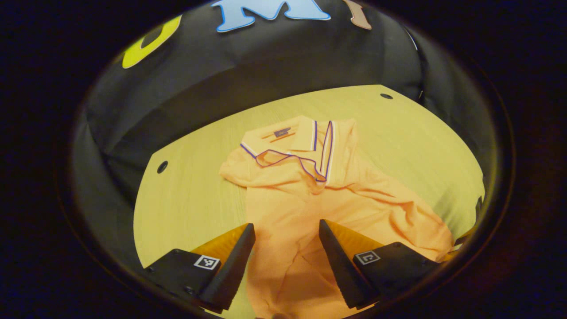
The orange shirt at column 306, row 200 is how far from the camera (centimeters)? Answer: approximately 19.3 centimeters
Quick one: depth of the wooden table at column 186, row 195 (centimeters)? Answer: approximately 25.7 centimeters
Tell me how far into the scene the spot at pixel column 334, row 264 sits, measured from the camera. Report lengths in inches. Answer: approximately 3.0 inches
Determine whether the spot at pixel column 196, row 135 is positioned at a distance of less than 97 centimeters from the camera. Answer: yes
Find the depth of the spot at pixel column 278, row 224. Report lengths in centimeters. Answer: approximately 17.3 centimeters
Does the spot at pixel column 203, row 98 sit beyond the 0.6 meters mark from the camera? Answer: no
